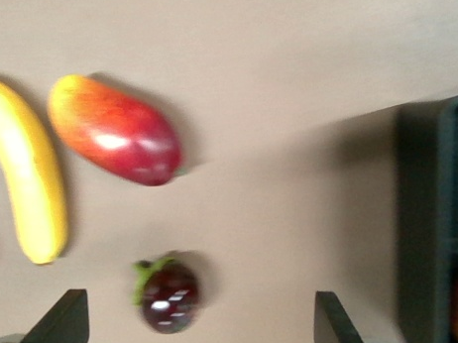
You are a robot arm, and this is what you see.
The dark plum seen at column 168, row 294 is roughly 6 centimeters across.
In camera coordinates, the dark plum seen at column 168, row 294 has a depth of 32 centimeters.
